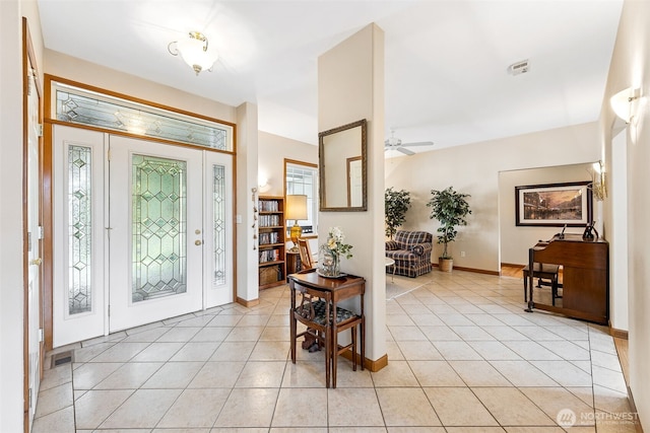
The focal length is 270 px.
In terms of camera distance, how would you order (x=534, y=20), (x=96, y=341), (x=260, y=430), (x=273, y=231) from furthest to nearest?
1. (x=273, y=231)
2. (x=96, y=341)
3. (x=534, y=20)
4. (x=260, y=430)

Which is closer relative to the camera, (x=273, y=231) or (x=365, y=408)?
(x=365, y=408)

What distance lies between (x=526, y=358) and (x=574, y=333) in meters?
1.00

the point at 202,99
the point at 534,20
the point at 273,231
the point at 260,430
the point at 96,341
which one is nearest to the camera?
the point at 260,430

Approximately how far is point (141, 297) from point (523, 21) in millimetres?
4489

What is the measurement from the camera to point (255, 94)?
3.47m

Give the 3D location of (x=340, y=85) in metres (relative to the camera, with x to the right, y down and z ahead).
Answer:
(0.14, -1.15, 2.40)

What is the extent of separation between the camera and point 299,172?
19.0ft

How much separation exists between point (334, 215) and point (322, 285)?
0.72 meters

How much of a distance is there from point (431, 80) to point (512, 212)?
15.9 feet

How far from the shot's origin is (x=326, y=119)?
2.54 m

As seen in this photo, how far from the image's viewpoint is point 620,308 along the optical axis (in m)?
2.76

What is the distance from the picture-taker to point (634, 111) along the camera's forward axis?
171 cm

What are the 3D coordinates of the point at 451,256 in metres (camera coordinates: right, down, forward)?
(2.83, 0.89, 6.11)

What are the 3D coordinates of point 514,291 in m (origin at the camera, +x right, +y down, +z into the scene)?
(3.05, 1.21, 4.39)

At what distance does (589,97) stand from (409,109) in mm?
2219

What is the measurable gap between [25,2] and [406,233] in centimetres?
607

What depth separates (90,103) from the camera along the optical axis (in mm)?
2781

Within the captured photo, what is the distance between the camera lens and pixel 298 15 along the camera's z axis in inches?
82.2

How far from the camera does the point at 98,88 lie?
110 inches

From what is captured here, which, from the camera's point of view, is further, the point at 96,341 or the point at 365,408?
the point at 96,341

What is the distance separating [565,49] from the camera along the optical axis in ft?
8.30

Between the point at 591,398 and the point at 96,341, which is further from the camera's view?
the point at 96,341
